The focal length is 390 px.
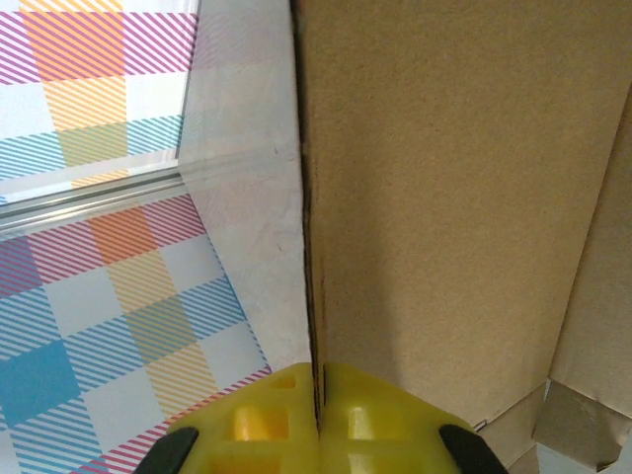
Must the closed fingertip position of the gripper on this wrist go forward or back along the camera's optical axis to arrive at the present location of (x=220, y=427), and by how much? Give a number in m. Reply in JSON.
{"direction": "back", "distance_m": 0.028}

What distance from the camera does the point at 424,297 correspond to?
0.410 ft

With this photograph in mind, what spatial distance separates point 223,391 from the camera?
621 millimetres

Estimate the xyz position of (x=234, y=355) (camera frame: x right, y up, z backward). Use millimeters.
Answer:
(-129, -195, -649)

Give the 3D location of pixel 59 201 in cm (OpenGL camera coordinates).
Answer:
(-40.3, 5.8, -61.6)

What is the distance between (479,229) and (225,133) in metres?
0.395

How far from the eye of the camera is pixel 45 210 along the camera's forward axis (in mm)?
605

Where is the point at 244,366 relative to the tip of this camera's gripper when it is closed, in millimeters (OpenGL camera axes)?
(-113, -180, -554)

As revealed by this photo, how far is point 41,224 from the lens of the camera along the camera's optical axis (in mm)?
612

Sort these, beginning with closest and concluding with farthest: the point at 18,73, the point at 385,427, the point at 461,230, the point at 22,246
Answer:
the point at 385,427, the point at 461,230, the point at 18,73, the point at 22,246

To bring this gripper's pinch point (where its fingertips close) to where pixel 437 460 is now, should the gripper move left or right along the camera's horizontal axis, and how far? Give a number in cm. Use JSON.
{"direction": "right", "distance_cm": 1.7}

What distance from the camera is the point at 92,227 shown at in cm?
64.1

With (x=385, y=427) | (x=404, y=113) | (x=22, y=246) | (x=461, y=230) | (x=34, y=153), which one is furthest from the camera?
(x=22, y=246)

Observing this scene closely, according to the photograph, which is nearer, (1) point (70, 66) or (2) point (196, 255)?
(1) point (70, 66)

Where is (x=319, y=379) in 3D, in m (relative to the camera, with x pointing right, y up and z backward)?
(0.002, -0.029, -0.078)

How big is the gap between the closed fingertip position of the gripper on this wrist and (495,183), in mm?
82

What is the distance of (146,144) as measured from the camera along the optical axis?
60.8cm

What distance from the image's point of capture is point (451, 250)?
123 mm

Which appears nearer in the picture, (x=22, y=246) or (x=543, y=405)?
(x=543, y=405)

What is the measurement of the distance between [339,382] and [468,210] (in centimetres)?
7.0

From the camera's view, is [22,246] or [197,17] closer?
[197,17]

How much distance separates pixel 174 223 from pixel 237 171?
28.2 cm

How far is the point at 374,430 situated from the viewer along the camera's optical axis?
72 mm

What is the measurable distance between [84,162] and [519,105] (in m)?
0.617

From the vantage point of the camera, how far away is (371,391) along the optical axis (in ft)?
0.247

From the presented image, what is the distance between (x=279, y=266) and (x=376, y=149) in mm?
370

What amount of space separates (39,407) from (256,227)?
394mm
